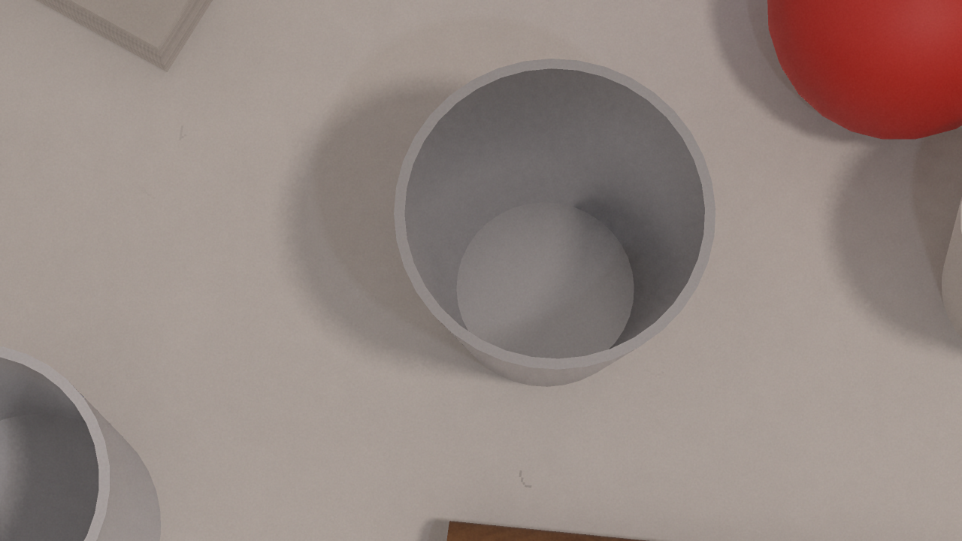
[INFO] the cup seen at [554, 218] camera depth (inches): 28.4
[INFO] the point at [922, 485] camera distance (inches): 27.7
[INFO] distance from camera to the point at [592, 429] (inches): 27.9
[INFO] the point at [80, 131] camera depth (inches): 28.8
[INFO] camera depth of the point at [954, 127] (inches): 27.3
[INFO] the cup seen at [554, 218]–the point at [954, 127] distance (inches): 5.1
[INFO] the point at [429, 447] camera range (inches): 27.8
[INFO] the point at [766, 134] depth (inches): 28.8
